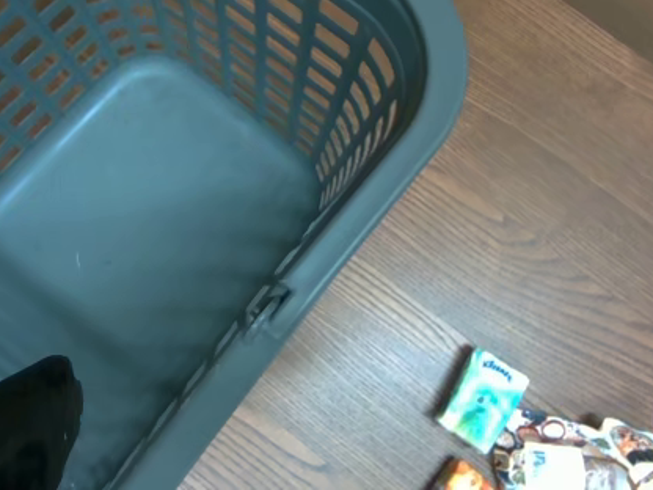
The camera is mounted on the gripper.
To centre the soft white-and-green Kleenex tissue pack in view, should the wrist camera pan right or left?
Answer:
right
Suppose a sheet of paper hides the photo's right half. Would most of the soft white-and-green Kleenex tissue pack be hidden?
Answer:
yes
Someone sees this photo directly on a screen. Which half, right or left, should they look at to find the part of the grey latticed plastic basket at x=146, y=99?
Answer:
left
